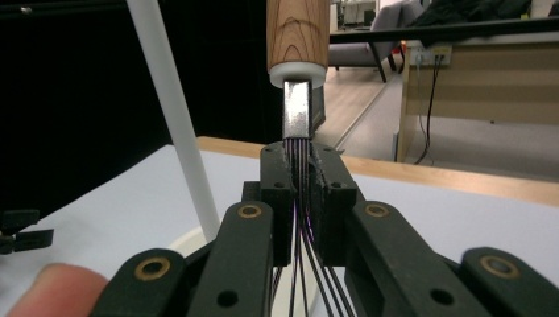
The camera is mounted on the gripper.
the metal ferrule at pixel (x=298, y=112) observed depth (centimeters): 10.7
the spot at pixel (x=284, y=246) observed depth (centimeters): 8.2
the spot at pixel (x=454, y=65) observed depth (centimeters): 128.5
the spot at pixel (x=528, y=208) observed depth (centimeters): 36.1
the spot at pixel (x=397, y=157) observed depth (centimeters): 165.6
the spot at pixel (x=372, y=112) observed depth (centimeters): 242.3
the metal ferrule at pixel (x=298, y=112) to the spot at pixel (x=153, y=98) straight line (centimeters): 134.4
